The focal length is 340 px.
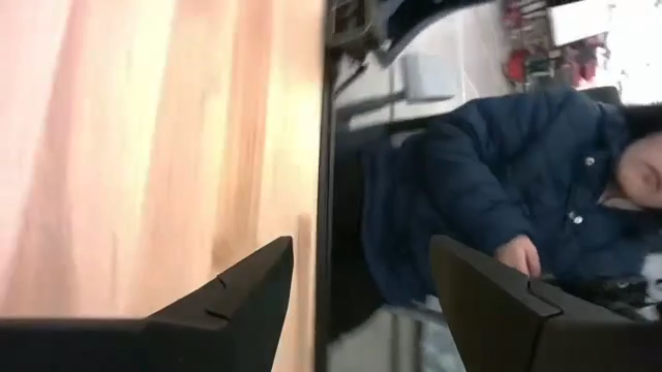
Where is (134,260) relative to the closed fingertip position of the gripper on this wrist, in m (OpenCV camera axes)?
(-0.110, 0.017, 0.057)

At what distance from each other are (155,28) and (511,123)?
0.54 m

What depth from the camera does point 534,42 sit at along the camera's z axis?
308.4 centimetres

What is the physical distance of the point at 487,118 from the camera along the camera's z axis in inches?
22.30

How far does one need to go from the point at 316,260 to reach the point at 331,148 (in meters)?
0.10

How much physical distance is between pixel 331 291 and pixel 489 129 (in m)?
0.43

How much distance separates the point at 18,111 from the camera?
13.9 cm

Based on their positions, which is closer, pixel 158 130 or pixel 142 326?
pixel 142 326

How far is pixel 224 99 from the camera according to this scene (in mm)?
222

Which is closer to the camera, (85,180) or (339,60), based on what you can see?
(85,180)

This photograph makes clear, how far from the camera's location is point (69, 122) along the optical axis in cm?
15.3

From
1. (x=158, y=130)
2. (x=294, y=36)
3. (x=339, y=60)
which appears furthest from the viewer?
(x=339, y=60)

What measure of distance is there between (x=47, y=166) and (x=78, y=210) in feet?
0.07

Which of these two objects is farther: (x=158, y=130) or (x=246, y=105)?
(x=246, y=105)

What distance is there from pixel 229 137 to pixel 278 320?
0.16 meters

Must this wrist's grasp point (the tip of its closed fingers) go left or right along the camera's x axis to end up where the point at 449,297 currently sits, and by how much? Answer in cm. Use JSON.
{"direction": "right", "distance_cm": 2.2}

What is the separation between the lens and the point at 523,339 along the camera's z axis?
0.207 feet

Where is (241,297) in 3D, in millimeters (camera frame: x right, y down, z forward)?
(-18, 21, 65)

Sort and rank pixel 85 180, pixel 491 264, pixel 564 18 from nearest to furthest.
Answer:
pixel 491 264 → pixel 85 180 → pixel 564 18

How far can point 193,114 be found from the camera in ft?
0.67

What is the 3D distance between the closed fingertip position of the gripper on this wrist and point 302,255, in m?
0.16

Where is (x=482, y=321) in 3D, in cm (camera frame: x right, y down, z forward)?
(3.4, 3.1, 7.7)

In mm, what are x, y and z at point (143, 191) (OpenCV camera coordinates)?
(-100, 1, 174)

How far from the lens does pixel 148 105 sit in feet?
0.60

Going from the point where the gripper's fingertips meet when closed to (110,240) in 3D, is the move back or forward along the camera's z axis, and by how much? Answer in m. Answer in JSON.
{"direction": "forward", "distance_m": 0.050}

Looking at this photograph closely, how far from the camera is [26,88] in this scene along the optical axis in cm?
14.2

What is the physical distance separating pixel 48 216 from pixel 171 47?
0.11 metres
